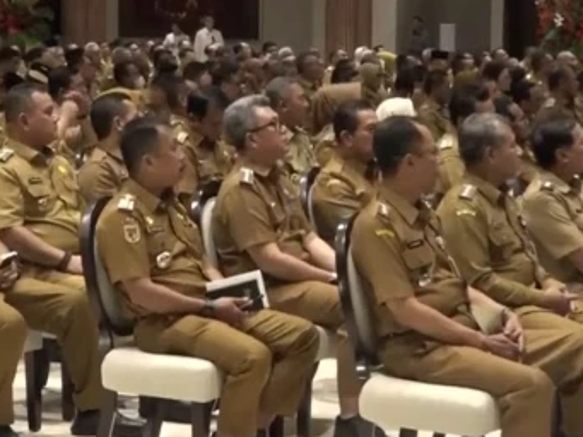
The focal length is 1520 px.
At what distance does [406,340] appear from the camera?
5.01m

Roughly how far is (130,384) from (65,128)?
3424 millimetres

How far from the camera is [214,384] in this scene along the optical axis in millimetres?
5320

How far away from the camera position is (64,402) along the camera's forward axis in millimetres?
6527

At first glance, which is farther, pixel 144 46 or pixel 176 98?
pixel 144 46

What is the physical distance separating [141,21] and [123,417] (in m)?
18.5

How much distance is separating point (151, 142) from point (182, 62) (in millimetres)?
9042

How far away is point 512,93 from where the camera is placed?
404 inches

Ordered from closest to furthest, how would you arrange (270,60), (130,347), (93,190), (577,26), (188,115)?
(130,347) < (93,190) < (188,115) < (270,60) < (577,26)

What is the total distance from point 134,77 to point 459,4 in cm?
1330

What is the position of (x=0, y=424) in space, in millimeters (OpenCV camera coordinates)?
(-1125, 797, 5899)

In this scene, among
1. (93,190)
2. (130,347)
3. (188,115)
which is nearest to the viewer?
(130,347)

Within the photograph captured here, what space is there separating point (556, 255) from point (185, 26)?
18368 millimetres

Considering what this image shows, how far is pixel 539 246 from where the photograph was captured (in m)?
6.11

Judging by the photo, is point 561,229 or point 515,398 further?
point 561,229

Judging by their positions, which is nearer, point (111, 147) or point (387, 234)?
point (387, 234)

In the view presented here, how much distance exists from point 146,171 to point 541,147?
1597 mm

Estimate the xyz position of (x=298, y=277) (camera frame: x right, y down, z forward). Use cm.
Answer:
(3, 24, 608)

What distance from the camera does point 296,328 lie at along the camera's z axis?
556cm

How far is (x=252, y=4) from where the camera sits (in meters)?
23.9

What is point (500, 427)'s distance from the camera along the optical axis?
15.7 feet

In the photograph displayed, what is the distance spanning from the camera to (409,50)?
2123 cm

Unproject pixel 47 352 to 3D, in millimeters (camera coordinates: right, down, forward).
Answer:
(-1129, 620, 7031)
